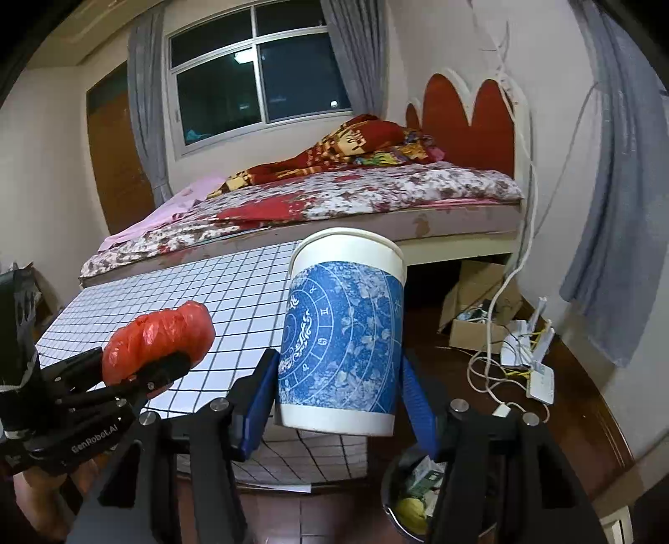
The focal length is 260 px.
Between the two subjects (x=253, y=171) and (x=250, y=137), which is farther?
(x=250, y=137)

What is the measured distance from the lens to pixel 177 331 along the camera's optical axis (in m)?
0.141

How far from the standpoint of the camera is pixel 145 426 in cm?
5.6

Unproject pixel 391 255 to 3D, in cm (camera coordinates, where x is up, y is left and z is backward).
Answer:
(1.5, -2.5, -11.7)

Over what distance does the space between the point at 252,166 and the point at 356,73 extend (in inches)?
46.78

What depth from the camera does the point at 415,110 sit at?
4.915 feet

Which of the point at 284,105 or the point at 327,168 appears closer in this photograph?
the point at 327,168

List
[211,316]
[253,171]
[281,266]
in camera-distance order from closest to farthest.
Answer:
[211,316]
[281,266]
[253,171]

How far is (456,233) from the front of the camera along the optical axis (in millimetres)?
796

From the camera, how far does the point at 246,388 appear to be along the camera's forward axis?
0.272 ft

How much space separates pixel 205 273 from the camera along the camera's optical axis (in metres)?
0.620

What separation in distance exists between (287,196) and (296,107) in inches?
59.86

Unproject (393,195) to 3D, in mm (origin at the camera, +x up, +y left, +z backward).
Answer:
(285, -171, -739)

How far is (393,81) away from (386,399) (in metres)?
2.368

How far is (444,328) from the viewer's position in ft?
3.022

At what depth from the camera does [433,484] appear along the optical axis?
37.7 centimetres

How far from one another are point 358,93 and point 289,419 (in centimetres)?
222.8

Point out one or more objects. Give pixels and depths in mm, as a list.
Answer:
- round bin (414, 502): 388 mm
- bed (335, 197): 756 mm
- cardboard box (477, 301): 959 mm
- router (540, 377): 595 mm
- red bag (159, 339): 134 mm
